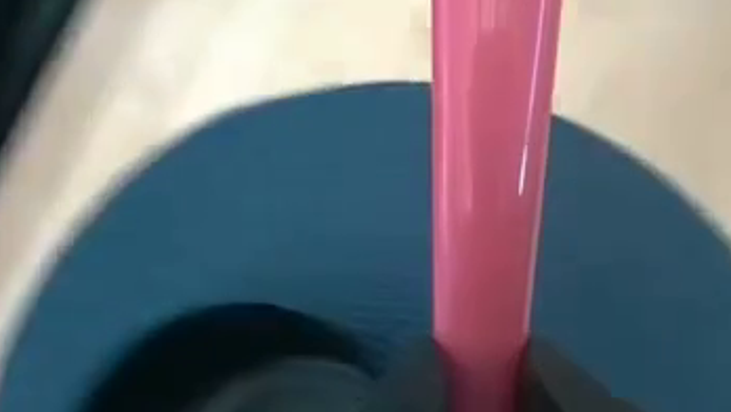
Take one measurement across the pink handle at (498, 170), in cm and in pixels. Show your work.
Actual size ≈ 1.4 cm
Edge pixels: (433, 170), (542, 170)
Size in pixels = 542 − 433 = 109 px
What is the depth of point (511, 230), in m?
0.09
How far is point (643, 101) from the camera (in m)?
0.32
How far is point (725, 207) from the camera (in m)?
0.30
